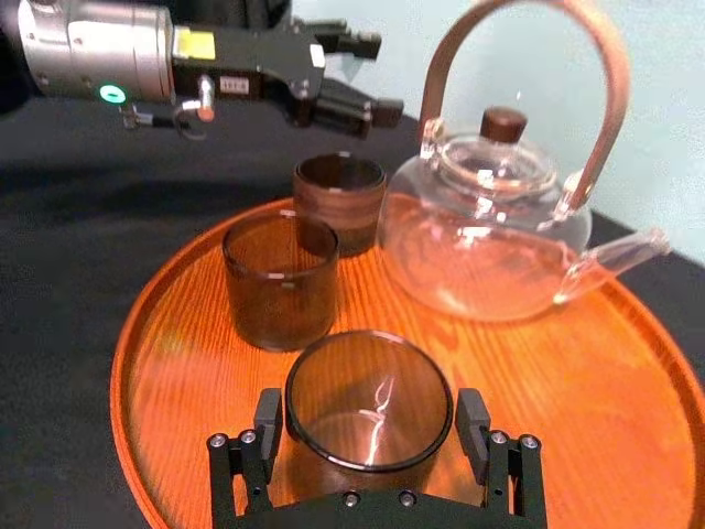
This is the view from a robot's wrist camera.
- Is it the case that pixel column 487, row 39 is closer to the camera than pixel column 626, row 396? Return a boolean.
- False
- Depth estimate for pixel column 629, row 191, please. Give it in millimeters.
- ~425 mm.
- Calculate the distance from pixel column 629, row 191 to pixel column 64, row 168. Give it in millimeters.
- ~576 mm.
- How far is it from pixel column 626, row 396 over to pixel column 487, row 39 (millimeters)?
- ~439 mm.
- Please report the distance between the lens and pixel column 525, row 165. Give it in millimeters.
- ~271 mm.
- What's the camera depth reading for pixel column 100, row 453 (millimeters)?
- ~209 mm.
- Pixel column 33, row 302 — depth (millimeters)?
- ~290 mm.
- How far away from the viewer does pixel column 64, row 168 sit (millimeters)?
- ~449 mm.
